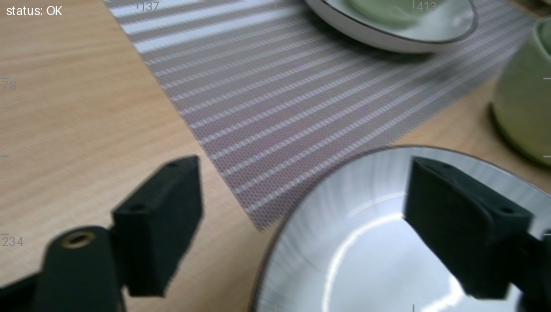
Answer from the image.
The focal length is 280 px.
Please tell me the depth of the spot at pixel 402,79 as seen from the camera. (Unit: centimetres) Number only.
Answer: 23.8
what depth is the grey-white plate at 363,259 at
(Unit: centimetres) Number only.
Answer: 14.1
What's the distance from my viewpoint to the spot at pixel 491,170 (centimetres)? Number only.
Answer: 14.8
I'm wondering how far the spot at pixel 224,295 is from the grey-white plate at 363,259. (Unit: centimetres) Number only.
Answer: 6.9
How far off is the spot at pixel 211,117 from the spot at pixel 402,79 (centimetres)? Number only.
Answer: 16.4
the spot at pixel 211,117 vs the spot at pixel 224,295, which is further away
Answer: spot at pixel 211,117
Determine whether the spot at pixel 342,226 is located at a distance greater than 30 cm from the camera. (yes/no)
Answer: no
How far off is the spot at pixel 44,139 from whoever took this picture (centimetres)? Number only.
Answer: 15.2
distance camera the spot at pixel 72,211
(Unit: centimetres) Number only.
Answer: 13.5
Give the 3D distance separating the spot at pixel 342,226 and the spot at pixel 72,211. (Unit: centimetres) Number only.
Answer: 13.2
